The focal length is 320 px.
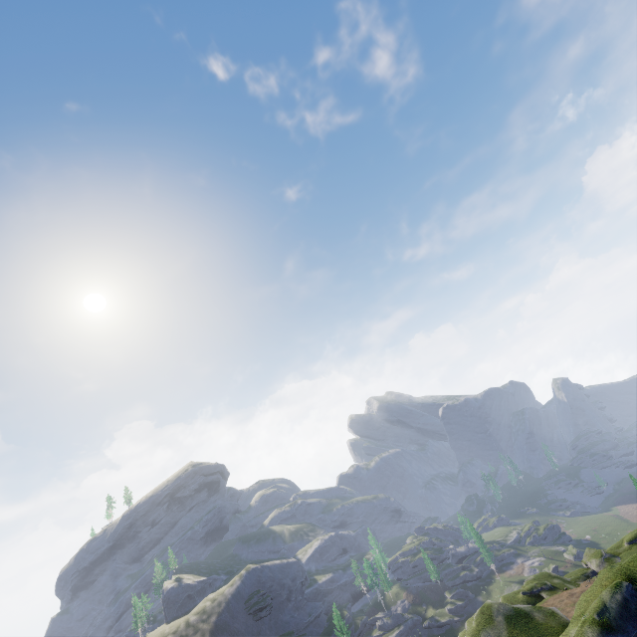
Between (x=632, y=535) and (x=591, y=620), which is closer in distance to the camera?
(x=591, y=620)

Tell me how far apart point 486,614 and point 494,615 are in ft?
2.24

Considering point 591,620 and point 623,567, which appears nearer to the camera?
point 591,620

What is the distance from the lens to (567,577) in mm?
46656

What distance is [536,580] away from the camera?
1812 inches

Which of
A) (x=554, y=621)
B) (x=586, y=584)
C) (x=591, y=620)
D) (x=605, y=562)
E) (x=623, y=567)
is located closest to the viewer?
(x=591, y=620)

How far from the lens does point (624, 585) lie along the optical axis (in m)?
23.8

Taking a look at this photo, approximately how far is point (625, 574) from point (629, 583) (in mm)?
905

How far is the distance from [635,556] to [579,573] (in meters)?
31.1

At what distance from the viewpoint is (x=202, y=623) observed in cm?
7912

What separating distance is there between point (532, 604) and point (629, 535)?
21990 millimetres

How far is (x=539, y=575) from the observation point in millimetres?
47062

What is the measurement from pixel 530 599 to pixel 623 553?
697 inches

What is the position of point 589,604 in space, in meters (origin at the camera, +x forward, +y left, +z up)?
(24.80, -21.12, -22.28)

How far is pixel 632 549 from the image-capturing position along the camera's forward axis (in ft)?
157

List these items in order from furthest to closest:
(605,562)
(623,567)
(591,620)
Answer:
(605,562)
(623,567)
(591,620)

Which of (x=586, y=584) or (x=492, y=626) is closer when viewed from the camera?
(x=492, y=626)

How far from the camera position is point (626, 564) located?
2517 cm

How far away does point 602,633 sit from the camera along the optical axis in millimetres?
22562

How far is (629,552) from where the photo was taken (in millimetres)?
47281

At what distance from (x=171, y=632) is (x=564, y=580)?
87023mm

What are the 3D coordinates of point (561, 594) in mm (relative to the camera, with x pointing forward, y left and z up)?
(41594, -31780, -36070)

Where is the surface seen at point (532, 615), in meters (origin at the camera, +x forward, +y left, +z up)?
(28.16, -18.96, -26.26)
